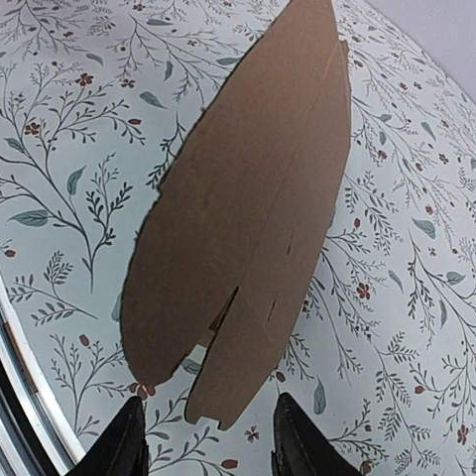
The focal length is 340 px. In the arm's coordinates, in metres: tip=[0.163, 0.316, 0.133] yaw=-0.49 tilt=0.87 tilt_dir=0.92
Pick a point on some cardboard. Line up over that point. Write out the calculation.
Cardboard: at (230, 240)
Going straight down, the gripper lands at: (172, 393)
Gap right in the image ≈ 0.005 m
Gap up in the image ≈ 0.049 m
Image right, in the arm's axes = (cos(yaw), sin(yaw)) = (cos(-0.49), sin(-0.49)) = (0.882, -0.471)
Image up, in the arm's axes = (-sin(yaw), cos(yaw)) = (0.471, 0.882)
Move = gap right · image right + gap up · image up = 0.005 · (0.882, -0.471) + 0.049 · (0.471, 0.882) = (0.027, 0.041) m
Target = tip + move = (0.163, 0.316) + (0.027, 0.041) = (0.190, 0.357) m
Distance to move = √(0.027² + 0.041²) = 0.049 m
Lined up before moving (within 0.02 m)? 0.049 ≥ 0.02, so no
